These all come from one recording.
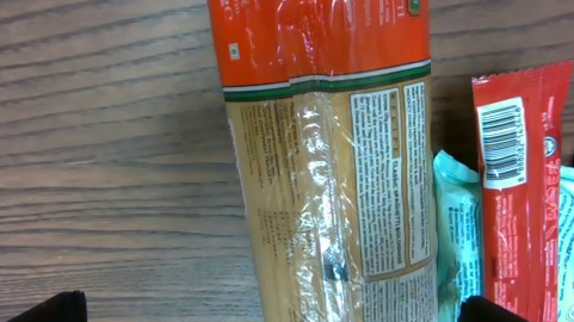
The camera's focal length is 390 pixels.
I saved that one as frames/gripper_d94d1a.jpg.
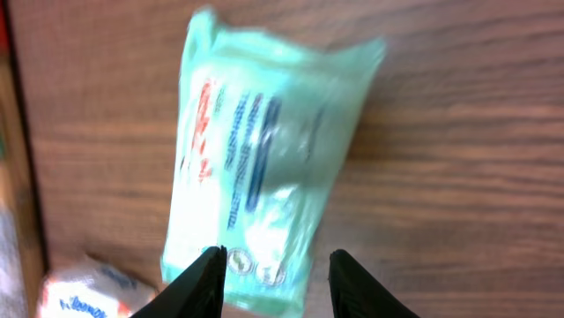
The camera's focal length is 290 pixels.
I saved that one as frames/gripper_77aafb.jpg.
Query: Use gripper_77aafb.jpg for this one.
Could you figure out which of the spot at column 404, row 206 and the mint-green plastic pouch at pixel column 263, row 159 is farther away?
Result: Of the spot at column 404, row 206 and the mint-green plastic pouch at pixel column 263, row 159, the camera is farther from the spot at column 404, row 206.
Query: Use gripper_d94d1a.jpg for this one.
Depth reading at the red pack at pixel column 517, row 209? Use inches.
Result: Relative to the camera, the red pack at pixel column 517, row 209 sits at a depth of 5.8 inches.
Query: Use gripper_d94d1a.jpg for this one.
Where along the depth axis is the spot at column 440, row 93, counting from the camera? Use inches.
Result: The spot at column 440, row 93 appears at a camera distance of 6.9 inches.
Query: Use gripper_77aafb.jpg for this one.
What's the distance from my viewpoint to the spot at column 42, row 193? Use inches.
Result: Along the camera's viewing axis, the spot at column 42, row 193 is 6.7 inches out.
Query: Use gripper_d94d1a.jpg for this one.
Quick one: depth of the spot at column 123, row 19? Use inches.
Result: The spot at column 123, row 19 appears at a camera distance of 6.3 inches.
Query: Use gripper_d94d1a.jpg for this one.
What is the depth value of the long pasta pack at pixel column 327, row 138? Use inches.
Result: Seen from the camera, the long pasta pack at pixel column 327, row 138 lies at a depth of 5.5 inches.
